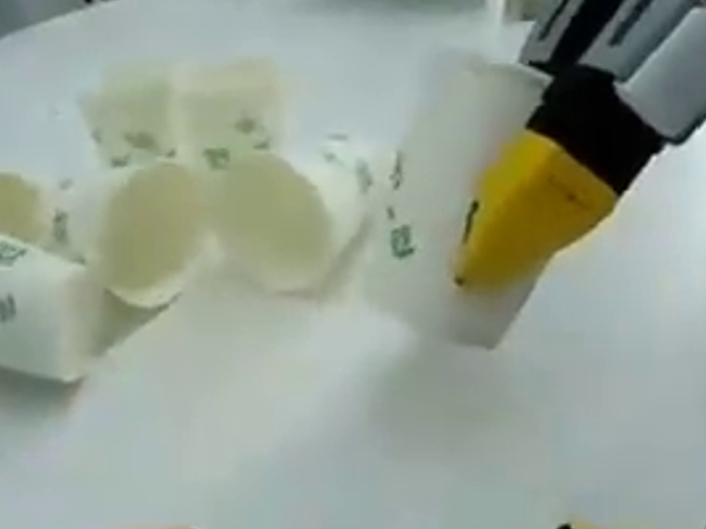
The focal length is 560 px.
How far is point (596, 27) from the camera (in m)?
0.146
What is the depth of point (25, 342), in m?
0.200
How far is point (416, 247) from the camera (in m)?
0.167
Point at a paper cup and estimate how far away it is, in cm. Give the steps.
Location: (474, 109)
Edge pixels: (433, 333), (511, 64)
Apparent size = sqrt((511 - 433)^2 + (333 - 64)^2) = 280 px
Physical size ≈ 8.3 cm
Distance from the camera = focal length * physical size / apparent size = 560 * 8.3 / 280 = 16.6 cm
